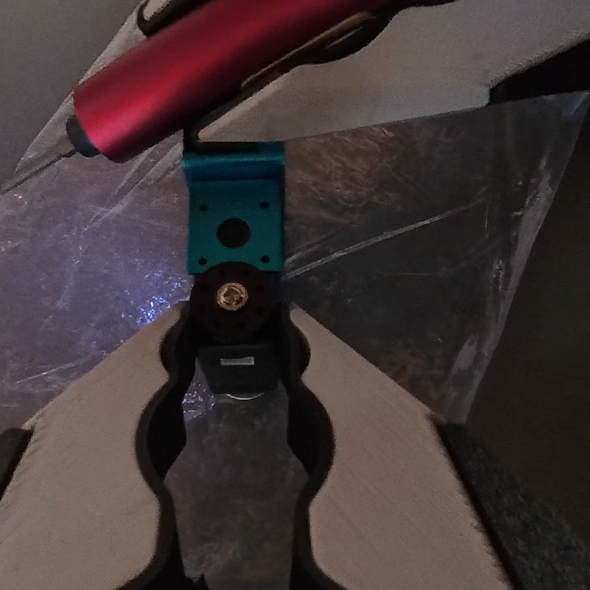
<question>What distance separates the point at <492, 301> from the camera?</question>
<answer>19.1 cm</answer>
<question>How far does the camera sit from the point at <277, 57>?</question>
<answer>13.0 cm</answer>
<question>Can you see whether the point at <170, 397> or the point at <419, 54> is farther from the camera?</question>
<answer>the point at <419, 54></answer>
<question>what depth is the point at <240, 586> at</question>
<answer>14.8 cm</answer>
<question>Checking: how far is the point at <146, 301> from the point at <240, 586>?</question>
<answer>9.3 cm</answer>
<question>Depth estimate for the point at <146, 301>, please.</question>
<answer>18.7 cm</answer>
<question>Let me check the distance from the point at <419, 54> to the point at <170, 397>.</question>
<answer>8.7 cm</answer>
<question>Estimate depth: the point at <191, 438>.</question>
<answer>16.6 cm</answer>
